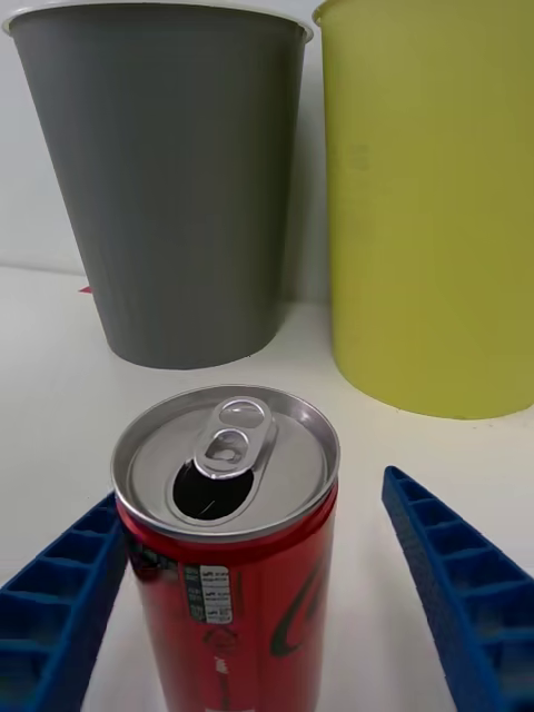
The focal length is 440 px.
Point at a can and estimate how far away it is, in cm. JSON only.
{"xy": [228, 525], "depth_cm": 8.3}
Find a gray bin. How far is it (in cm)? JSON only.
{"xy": [171, 161], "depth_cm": 26.4}
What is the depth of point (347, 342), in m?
0.313
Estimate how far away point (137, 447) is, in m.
0.105
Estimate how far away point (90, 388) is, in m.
0.324
